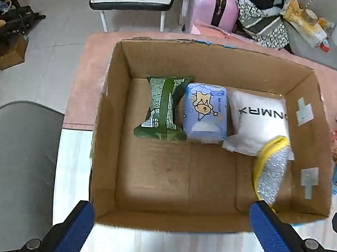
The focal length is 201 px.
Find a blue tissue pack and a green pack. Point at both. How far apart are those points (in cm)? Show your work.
Blue tissue pack: at (206, 115), depth ≈ 31.6 cm
Green pack: at (165, 107), depth ≈ 29.0 cm
Gap in the image plane ≈ 6.5 cm
Depth gap = 31.6 - 29.0 = 2.6 cm
Straight-line distance = sqrt(gap in the image plane^2 + depth gap^2) = sqrt(6.5^2 + 2.6^2) = 7.0 cm
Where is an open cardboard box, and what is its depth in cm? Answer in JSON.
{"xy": [104, 132], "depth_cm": 25.3}
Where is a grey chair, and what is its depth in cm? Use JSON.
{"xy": [13, 171], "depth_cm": 26.2}
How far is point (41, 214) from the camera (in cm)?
31.5
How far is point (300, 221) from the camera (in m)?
0.219
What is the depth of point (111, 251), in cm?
29.7
